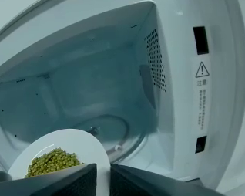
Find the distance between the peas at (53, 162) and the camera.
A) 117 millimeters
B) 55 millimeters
A

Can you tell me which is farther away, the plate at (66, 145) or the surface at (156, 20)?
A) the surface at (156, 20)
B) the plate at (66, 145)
B

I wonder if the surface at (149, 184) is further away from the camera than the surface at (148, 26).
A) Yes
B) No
B

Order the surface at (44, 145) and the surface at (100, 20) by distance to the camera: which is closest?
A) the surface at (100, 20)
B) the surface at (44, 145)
A

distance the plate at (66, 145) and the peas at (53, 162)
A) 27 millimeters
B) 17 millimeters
A

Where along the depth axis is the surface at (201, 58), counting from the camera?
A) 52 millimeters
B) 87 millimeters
B

